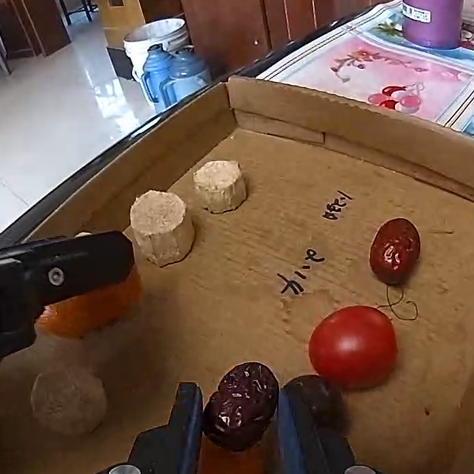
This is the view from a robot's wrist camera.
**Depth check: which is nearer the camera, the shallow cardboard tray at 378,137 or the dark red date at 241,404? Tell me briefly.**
The nearer one is the dark red date.

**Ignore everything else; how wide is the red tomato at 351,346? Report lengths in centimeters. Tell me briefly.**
3 cm, roughly.

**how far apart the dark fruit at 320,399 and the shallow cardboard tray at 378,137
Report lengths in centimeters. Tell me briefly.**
It's about 15 cm.

